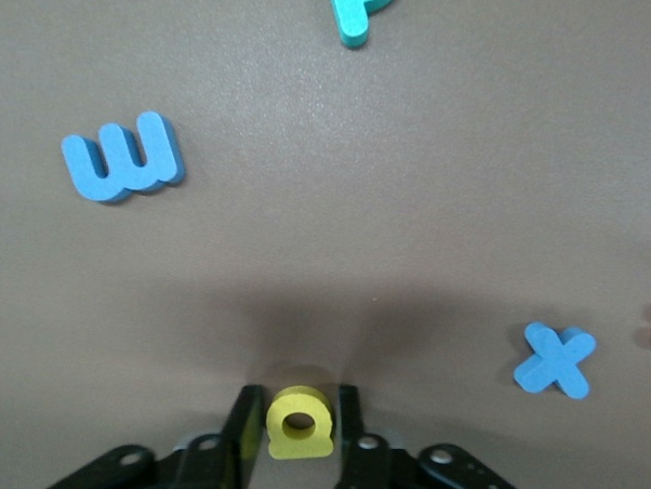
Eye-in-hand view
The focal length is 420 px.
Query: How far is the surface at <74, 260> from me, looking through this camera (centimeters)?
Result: Approximately 15.3cm.
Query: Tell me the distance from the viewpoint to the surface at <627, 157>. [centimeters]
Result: Approximately 14.6cm.
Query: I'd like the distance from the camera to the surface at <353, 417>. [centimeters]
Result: Approximately 13.4cm.
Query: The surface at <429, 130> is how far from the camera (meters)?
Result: Approximately 0.147m.
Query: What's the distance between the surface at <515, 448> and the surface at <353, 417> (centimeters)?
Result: Approximately 7.0cm.
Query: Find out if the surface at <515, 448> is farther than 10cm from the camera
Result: Yep.
